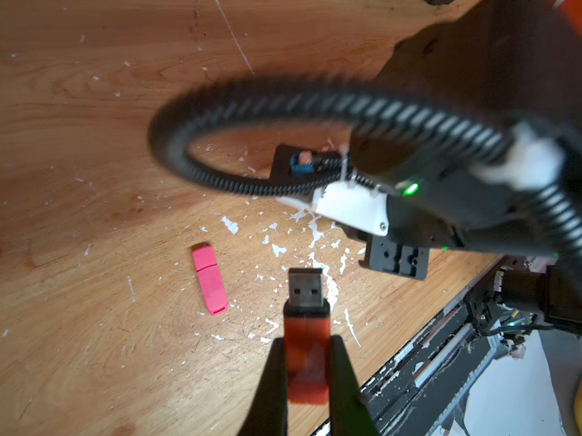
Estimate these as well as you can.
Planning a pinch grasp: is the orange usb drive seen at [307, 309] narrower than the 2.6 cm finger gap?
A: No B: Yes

B

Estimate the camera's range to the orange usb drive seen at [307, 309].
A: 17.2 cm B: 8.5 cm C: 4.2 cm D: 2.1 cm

B

